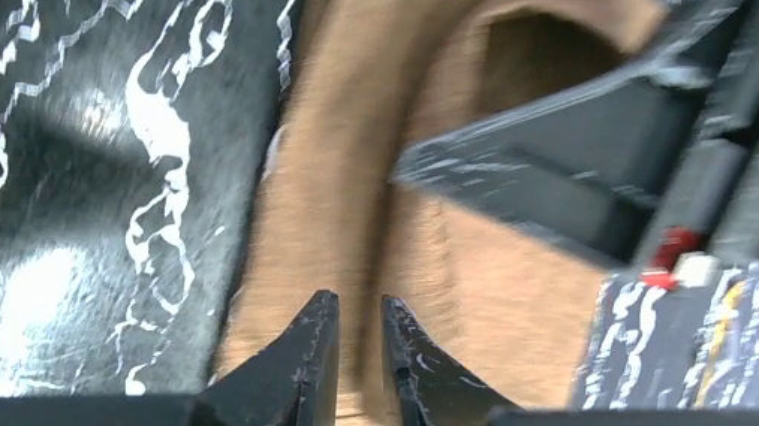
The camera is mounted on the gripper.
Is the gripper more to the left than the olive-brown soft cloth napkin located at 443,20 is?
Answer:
Yep.
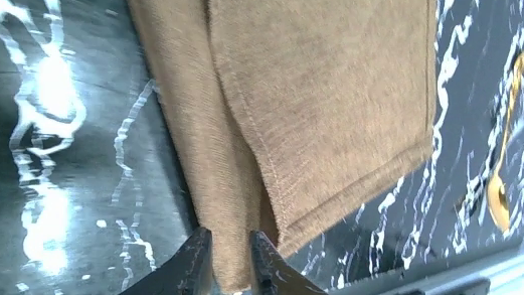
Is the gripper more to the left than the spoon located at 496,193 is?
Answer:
Yep.
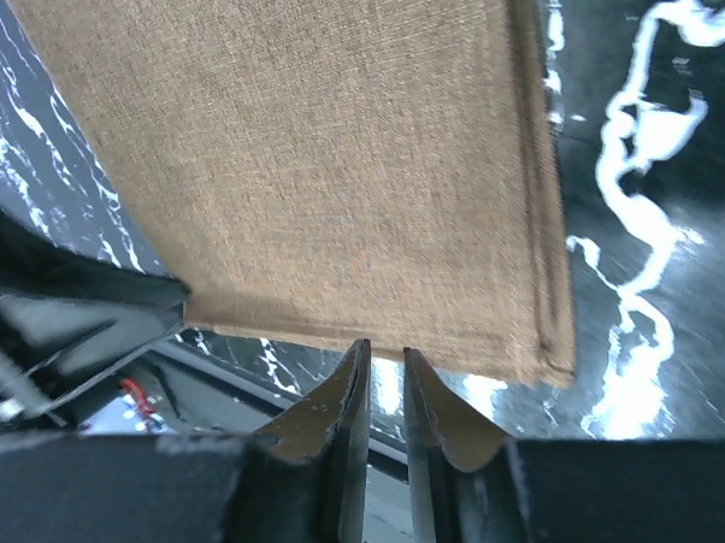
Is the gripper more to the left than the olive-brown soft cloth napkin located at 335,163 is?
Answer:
Nope.
